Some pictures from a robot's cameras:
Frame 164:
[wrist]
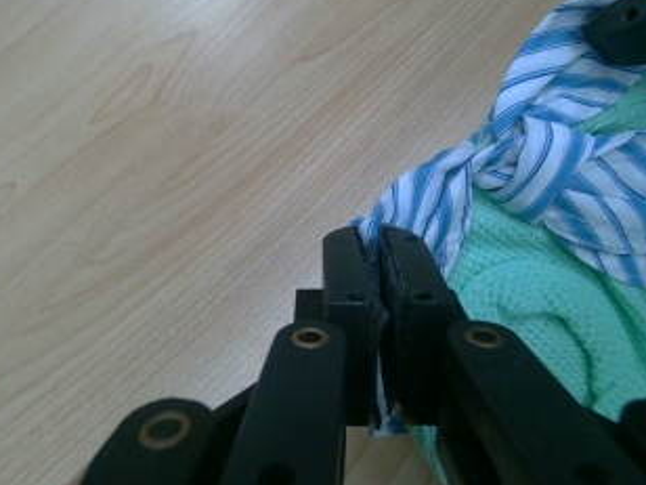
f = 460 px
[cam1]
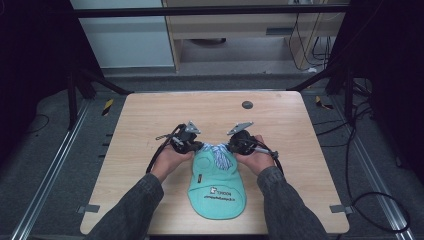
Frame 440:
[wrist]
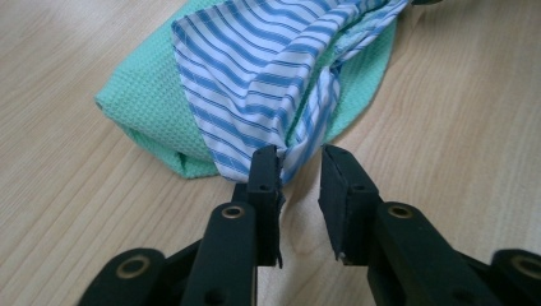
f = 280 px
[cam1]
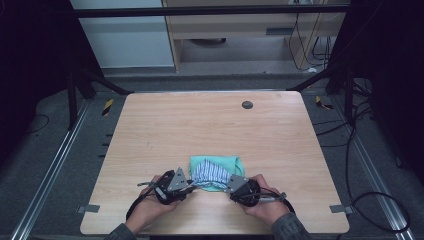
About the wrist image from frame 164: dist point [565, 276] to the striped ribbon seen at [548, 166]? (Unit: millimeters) 33 mm.
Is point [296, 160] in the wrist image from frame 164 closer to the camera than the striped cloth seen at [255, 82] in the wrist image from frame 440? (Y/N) N.
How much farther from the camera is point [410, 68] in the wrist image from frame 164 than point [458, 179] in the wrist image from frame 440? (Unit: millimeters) 69 mm.
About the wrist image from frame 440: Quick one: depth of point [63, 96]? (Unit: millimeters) 187 mm.
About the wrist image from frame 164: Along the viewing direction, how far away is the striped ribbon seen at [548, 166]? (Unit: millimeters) 104 mm.
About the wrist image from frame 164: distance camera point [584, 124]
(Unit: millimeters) 113 mm.
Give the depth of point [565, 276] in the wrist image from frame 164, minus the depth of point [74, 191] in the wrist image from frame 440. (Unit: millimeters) -30 mm.
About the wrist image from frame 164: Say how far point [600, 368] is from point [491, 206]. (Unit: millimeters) 49 mm.
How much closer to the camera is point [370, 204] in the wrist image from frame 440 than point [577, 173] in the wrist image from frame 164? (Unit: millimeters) 35 mm.
